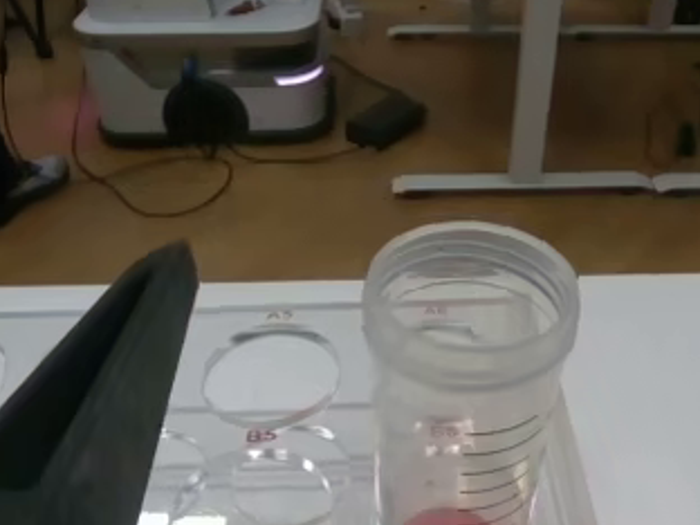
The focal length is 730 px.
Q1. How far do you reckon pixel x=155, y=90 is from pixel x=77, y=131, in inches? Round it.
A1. 12 inches

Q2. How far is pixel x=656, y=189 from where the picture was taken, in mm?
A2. 1601 millimeters

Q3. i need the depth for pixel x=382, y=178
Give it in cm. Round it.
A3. 172 centimeters

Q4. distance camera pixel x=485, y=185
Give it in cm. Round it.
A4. 162 centimeters

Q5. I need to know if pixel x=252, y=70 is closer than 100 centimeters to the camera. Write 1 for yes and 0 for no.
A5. 0

